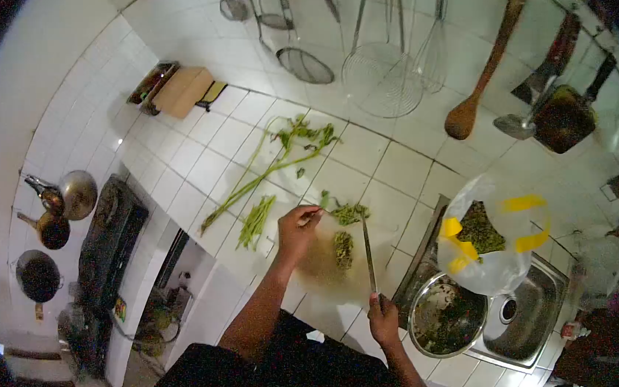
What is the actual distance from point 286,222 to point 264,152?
1.126 feet

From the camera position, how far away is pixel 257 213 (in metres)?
0.686

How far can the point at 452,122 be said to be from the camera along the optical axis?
436mm

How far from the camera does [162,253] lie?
0.987m

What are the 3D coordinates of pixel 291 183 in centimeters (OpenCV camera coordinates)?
(-5.5, -3.1, 70.6)

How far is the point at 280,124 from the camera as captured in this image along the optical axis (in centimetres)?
78.4

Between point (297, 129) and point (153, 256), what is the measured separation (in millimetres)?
973

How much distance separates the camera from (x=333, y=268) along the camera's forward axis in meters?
0.584

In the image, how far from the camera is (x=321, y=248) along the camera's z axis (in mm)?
601

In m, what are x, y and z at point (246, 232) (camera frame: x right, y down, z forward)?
(-0.193, 0.120, 0.674)

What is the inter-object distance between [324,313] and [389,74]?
62.5 cm

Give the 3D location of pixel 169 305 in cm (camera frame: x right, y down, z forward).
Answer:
(-95.1, 74.4, 118.0)

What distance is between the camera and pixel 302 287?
0.586m

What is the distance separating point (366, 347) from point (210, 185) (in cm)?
72.1

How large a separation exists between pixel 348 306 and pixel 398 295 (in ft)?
0.449

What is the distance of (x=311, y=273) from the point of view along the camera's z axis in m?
0.592

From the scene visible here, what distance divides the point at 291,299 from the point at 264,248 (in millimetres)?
171

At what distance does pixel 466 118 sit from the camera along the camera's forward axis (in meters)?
0.391
